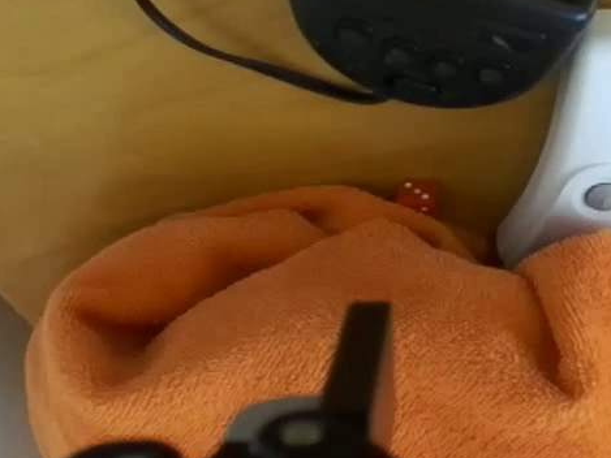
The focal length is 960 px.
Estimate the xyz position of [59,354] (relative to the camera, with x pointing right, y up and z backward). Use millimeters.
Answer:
(-85, -44, -356)

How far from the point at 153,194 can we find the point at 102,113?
0.044 m

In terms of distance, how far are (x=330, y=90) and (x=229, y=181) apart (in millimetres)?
66

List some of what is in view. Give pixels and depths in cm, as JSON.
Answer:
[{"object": "orange blanket", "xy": [521, 368], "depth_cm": 30.0}]

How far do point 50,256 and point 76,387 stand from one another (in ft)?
0.377

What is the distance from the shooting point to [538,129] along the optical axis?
14.45 inches

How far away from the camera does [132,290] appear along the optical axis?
36.9cm

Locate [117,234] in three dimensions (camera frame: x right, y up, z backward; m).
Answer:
(-0.079, -0.003, -0.433)

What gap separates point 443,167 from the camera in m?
0.386

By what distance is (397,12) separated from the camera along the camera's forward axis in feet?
0.944

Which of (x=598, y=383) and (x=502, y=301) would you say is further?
(x=502, y=301)

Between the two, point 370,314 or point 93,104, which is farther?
point 93,104

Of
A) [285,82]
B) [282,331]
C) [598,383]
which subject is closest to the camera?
[598,383]

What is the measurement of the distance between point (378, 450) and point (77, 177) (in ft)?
1.040

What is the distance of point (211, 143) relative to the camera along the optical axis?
1.276 feet

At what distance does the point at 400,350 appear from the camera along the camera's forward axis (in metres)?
0.306

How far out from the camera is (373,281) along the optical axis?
0.330 meters

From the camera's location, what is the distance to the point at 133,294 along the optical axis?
36.9cm
